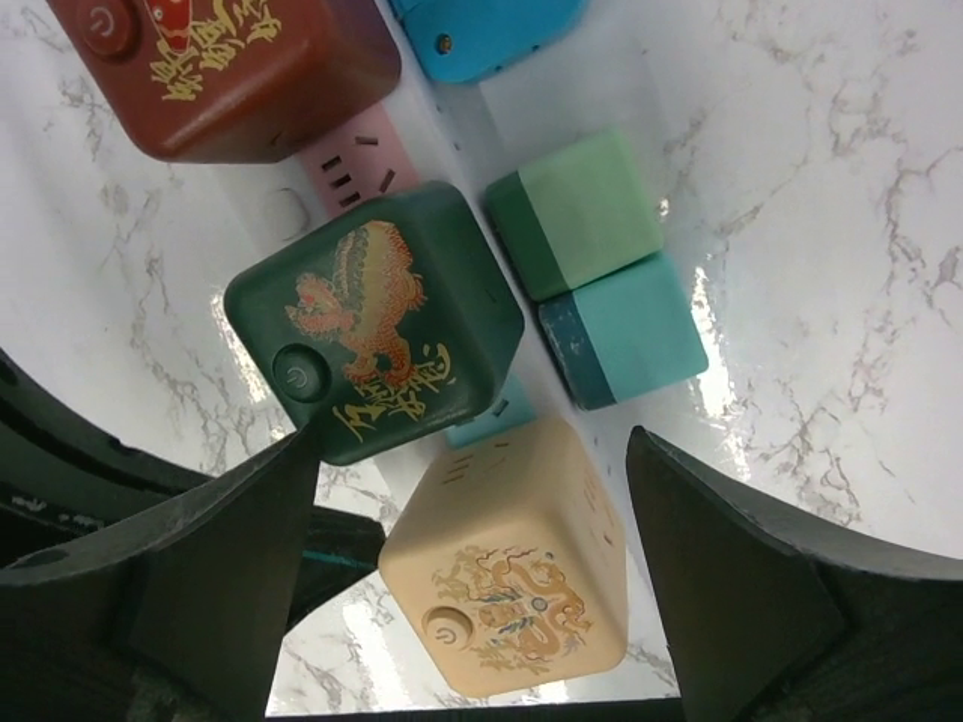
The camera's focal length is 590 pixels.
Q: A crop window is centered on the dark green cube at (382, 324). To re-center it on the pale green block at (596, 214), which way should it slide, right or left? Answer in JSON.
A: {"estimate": "right"}
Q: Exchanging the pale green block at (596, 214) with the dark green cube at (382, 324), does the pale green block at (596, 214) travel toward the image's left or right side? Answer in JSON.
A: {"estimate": "left"}
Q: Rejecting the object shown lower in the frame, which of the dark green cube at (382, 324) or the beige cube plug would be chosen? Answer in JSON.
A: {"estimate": "the dark green cube"}
